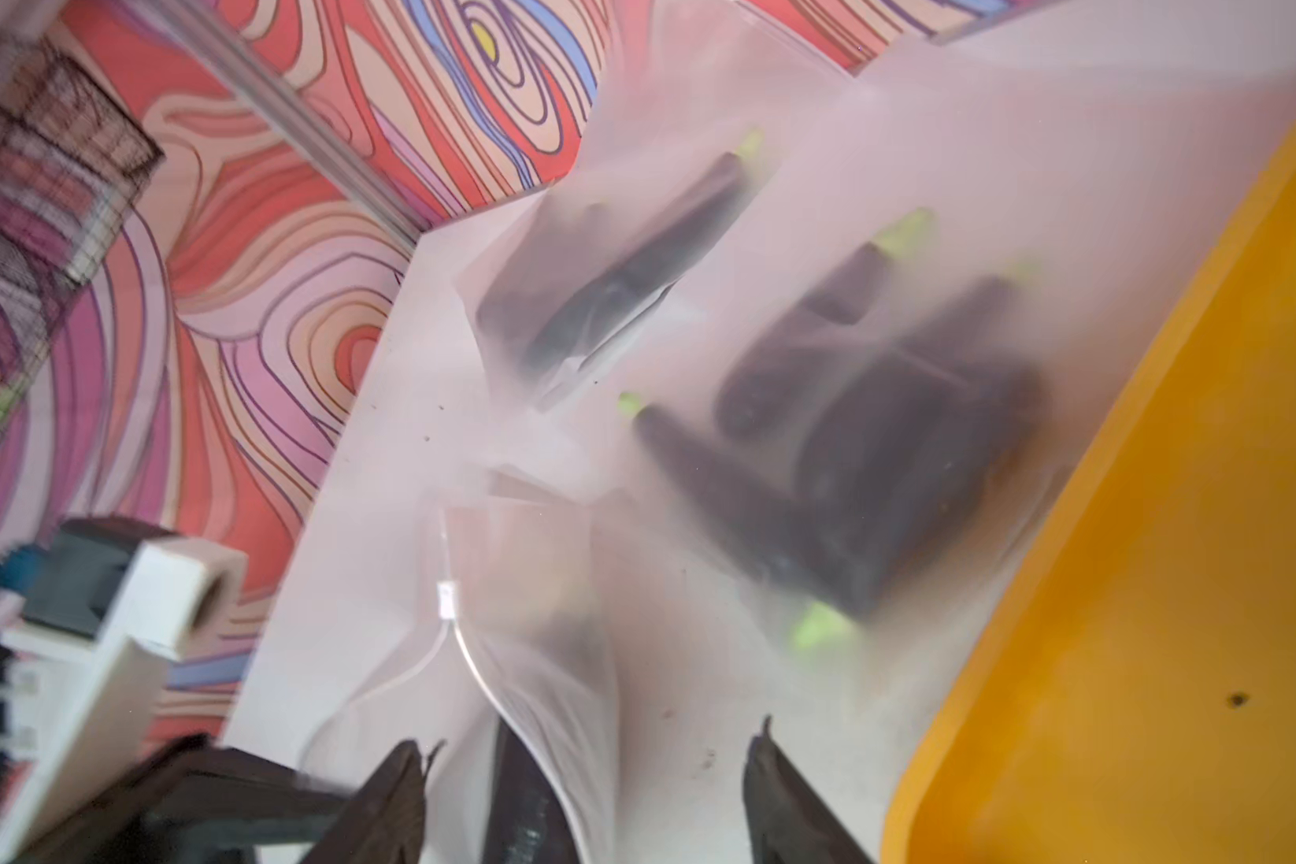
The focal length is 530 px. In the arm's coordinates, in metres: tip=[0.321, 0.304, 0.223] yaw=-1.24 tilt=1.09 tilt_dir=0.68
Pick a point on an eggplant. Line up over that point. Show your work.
Eggplant: at (679, 235)
Going straight down, the gripper lands at: (831, 786)
Offset right in the picture ~ -0.033 m
Offset up in the picture ~ 0.344 m
Picture right, in the arm's axes = (cos(yaw), sin(yaw)) = (cos(-1.24), sin(-1.24)) = (0.325, -0.946)
Picture up, in the arm's axes = (-sin(yaw), cos(yaw)) = (0.946, 0.325)
Move = offset right * picture right + offset up * picture up = -0.033 * (0.325, -0.946) + 0.344 * (0.946, 0.325) = (0.315, 0.143) m
Target = tip + move = (0.321, 0.304) + (0.315, 0.143) = (0.636, 0.447) m
Length of the move = sqrt(0.315**2 + 0.143**2) = 0.346 m
Lined up to begin with (within 0.02 m)? 0.346 >= 0.02, so no
